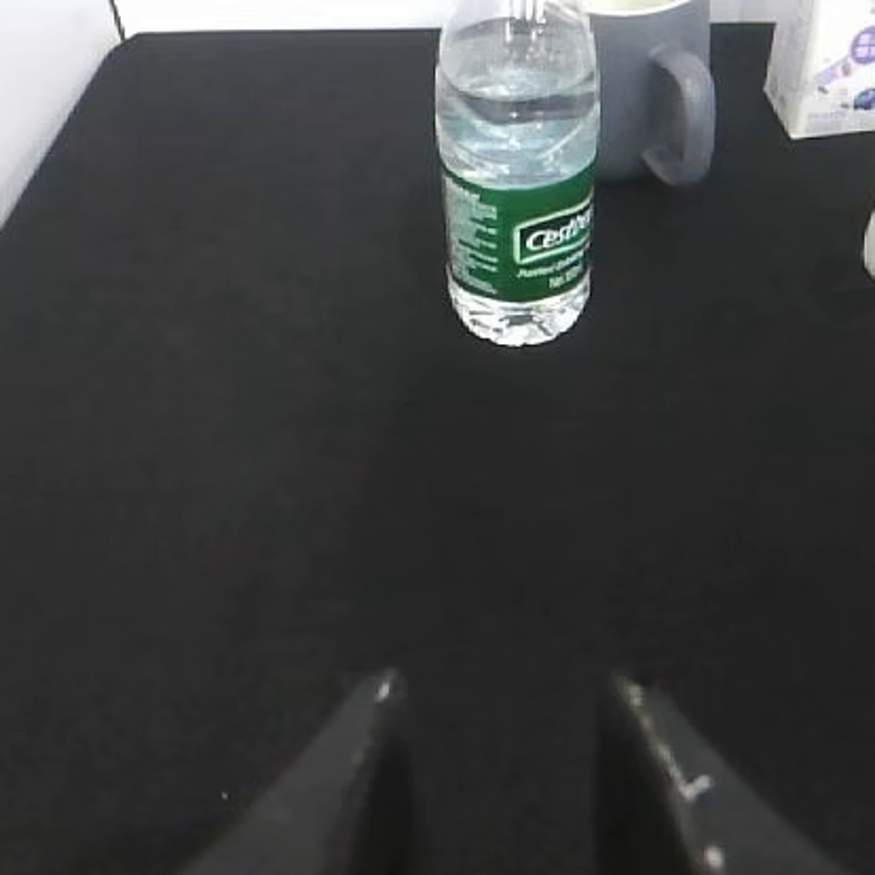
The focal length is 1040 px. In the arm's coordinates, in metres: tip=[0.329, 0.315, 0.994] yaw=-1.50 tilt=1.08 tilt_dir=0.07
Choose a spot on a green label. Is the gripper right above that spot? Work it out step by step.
Green label: pixel (520, 237)
Spot straight below the gripper: below the image
Gap right in the image ≈ 0.011 m
Gap up in the image ≈ 0.256 m
Image right, in the arm's axes = (cos(yaw), sin(yaw)) = (cos(-1.50), sin(-1.50)) = (0.071, -0.997)
Image up, in the arm's axes = (-sin(yaw), cos(yaw)) = (0.997, 0.071)
Move = gap right × image right + gap up × image up = 0.011 × (0.071, -0.997) + 0.256 × (0.997, 0.071) = (0.256, 0.007) m
Target = tip + move = (0.329, 0.315) + (0.256, 0.007) = (0.585, 0.322) m
Distance to move = √(0.256² + 0.007²) = 0.256 m
Lined up (within 0.02 m)? 0.256 ≥ 0.02, so no
